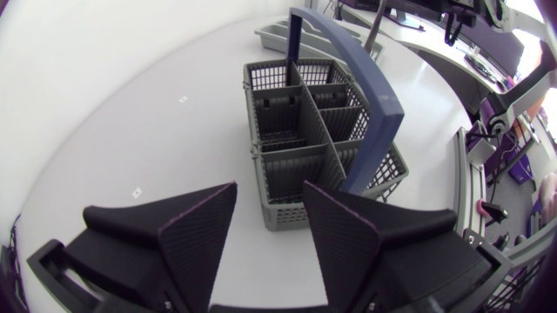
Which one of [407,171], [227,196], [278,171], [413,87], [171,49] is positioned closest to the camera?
[227,196]

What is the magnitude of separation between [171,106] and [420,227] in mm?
460

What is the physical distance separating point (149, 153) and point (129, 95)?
256 millimetres

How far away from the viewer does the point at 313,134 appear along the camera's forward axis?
0.238m

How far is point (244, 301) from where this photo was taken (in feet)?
0.608

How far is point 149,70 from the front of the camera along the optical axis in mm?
512

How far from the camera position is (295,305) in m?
0.181

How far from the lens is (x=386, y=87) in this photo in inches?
3.79

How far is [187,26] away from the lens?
57.6cm

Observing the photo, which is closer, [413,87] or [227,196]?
[227,196]

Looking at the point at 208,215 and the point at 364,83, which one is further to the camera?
the point at 364,83

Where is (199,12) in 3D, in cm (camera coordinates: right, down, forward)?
(-26.1, -47.9, 58.3)

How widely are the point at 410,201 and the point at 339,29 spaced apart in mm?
289

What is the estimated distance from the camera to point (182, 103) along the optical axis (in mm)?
405

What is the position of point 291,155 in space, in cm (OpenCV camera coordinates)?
(2.2, 1.4, 20.4)

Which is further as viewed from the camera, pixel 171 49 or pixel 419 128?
pixel 171 49

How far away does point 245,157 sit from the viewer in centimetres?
31.8

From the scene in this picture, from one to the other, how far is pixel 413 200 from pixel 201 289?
0.338 meters

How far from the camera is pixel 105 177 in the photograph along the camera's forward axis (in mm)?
286

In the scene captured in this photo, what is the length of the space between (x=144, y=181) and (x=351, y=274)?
340 millimetres

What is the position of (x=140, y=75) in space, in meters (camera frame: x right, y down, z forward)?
(-0.413, -0.212, 0.503)

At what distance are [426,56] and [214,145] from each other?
7.616ft

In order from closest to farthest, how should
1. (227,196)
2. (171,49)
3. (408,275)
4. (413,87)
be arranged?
1. (408,275)
2. (227,196)
3. (413,87)
4. (171,49)
